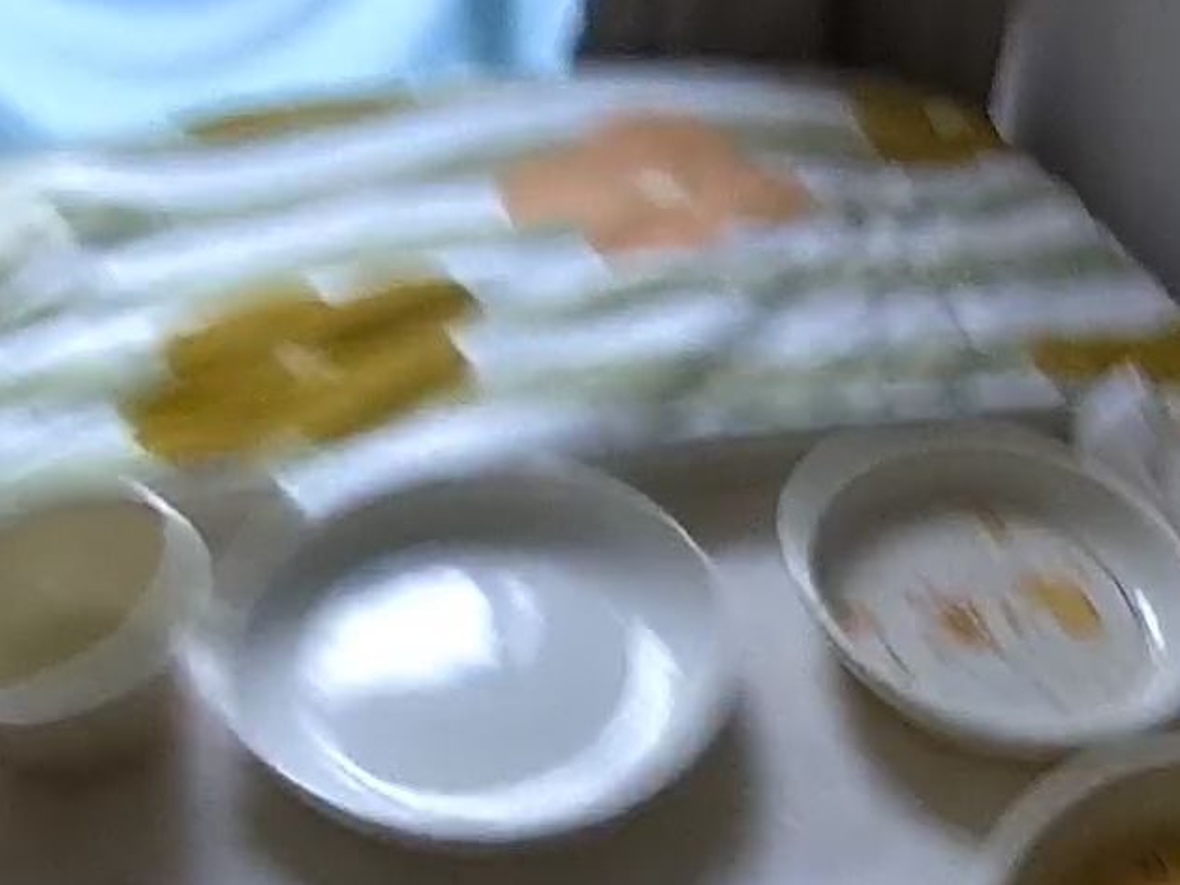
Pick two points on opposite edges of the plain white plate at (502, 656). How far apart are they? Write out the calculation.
Physical size ≈ 18.2 cm
Edges: (226, 715), (718, 609)
Size in pixels = sqrt((718 - 226)^2 + (715 - 609)^2) = 503 px
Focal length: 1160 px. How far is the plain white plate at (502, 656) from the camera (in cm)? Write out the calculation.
Distance = focal length * physical size / size in pixels = 1160 * 18.2 / 503 = 42.0 cm
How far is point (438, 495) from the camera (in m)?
0.461
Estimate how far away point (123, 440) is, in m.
0.820
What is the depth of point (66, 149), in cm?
111.1
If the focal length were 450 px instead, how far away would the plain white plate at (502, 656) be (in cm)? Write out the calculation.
Distance = focal length * physical size / size in pixels = 450 * 18.2 / 503 = 16.3 cm
